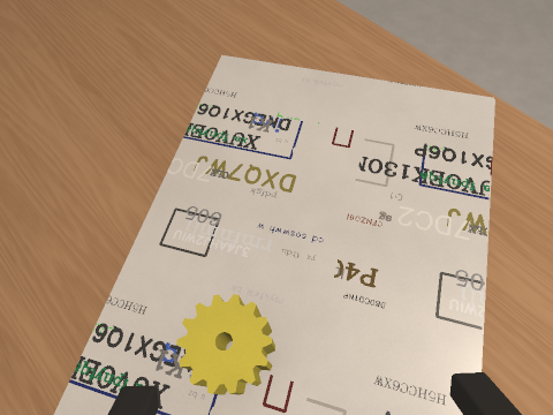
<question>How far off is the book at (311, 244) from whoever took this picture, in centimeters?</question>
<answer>18.3 centimeters</answer>
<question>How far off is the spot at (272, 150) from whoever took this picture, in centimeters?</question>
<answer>20.9 centimeters</answer>
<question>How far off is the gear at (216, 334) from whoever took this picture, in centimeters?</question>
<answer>14.4 centimeters</answer>
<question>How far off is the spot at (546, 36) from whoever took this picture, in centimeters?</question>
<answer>132.7 centimeters</answer>
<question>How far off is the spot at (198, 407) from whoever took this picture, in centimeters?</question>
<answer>15.5 centimeters</answer>
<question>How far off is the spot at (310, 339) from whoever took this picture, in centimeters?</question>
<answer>16.4 centimeters</answer>
